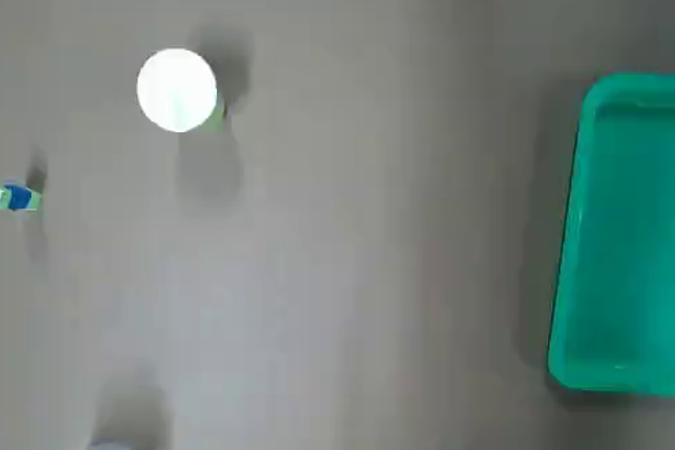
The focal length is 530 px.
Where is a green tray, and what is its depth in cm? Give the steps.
Pixel: (651, 297)
Opposite edges: (646, 392), (656, 75)
Size in pixels = √((656 − 646)² + (392 − 75)²) = 317 px
True size ≈ 33.6 cm
Distance from the camera = focal length × true size / size in pixels = 530 × 33.6 / 317 = 56.2 cm
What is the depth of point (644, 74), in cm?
52.6
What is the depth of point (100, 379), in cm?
63.8
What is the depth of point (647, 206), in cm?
57.2
